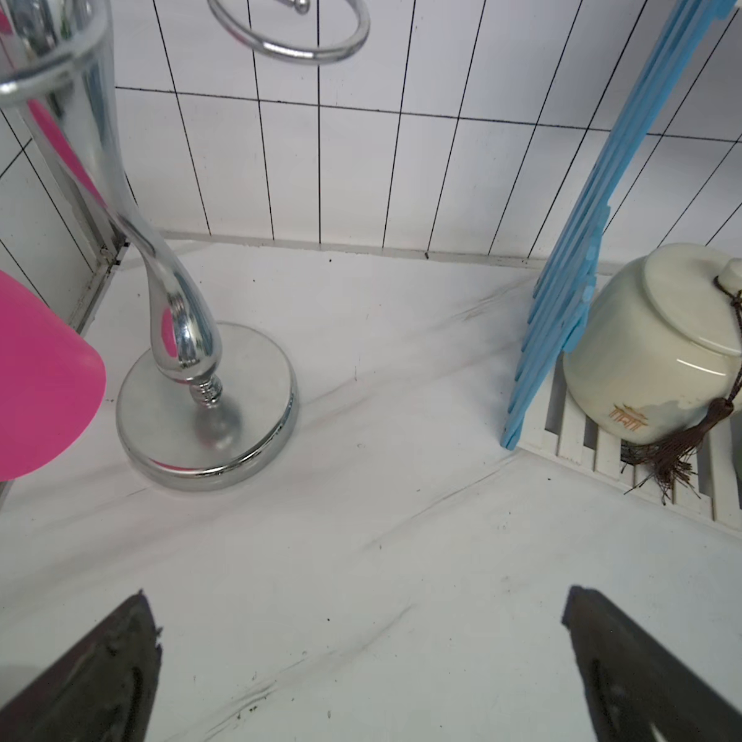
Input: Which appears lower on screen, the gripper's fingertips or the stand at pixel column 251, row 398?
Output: The gripper's fingertips are lower in the camera image.
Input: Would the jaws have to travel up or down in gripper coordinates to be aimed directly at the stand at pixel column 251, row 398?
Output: To aim directly at the stand at pixel column 251, row 398, the end effector must shift, in its own frame, down.
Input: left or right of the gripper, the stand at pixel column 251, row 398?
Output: Compared with the jaws, the stand at pixel column 251, row 398 is off to the left.
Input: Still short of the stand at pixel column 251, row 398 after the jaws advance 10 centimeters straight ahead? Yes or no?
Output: Yes
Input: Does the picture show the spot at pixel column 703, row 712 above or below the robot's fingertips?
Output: In the picture, the spot at pixel column 703, row 712 is below the robot's fingertips.
